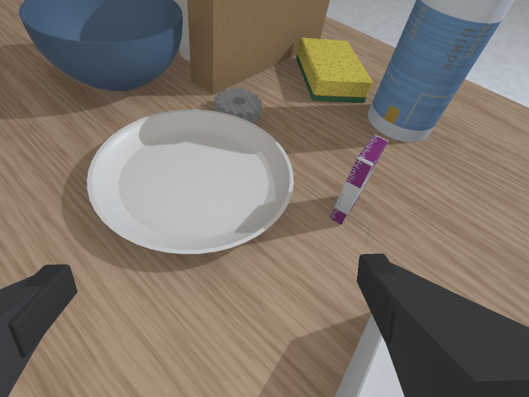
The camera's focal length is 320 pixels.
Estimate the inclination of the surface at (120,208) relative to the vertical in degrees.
65 deg
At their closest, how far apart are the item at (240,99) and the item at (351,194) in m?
0.116 m
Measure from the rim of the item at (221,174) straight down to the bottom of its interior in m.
0.011 m
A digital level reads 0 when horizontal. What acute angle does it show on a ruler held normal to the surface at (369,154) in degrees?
90 deg
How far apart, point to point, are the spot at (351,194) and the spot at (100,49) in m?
0.225 m
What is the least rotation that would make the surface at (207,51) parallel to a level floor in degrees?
90 deg
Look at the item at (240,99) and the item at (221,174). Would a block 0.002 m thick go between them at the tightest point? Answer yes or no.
yes
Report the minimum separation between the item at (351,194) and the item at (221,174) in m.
0.033 m
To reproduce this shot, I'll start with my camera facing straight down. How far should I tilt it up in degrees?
41 deg
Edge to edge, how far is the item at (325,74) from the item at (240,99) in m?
0.066 m
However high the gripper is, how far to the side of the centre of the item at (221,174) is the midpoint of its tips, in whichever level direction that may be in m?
0.127 m
